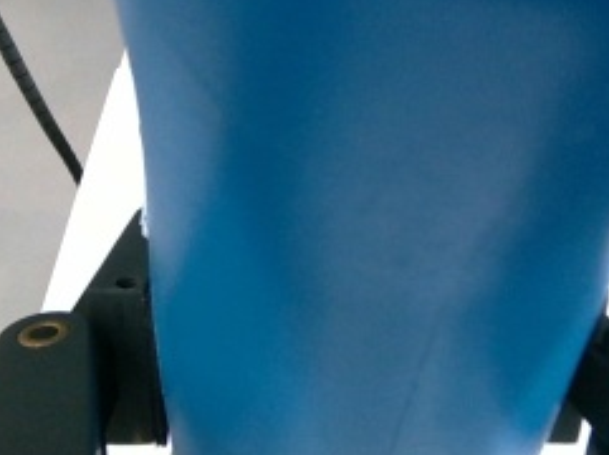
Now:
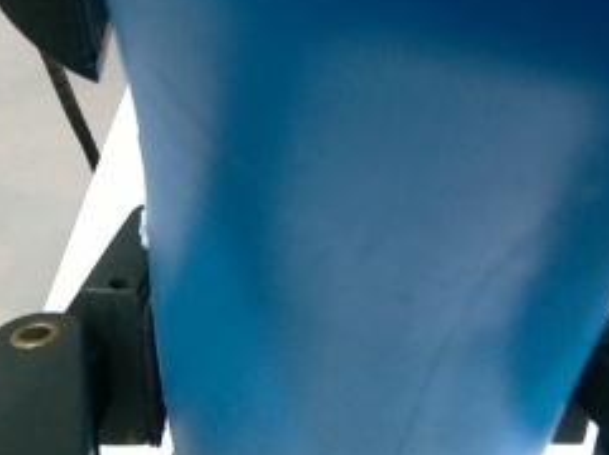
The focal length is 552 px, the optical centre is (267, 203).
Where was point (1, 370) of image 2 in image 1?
on the gripper
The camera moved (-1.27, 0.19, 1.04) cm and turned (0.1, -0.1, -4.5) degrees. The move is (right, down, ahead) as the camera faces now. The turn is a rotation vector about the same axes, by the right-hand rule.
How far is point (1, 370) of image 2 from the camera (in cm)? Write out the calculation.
Same point in image 1: it moves with the camera, so can't triangulate
Estimated depth ≈ 6.4 cm
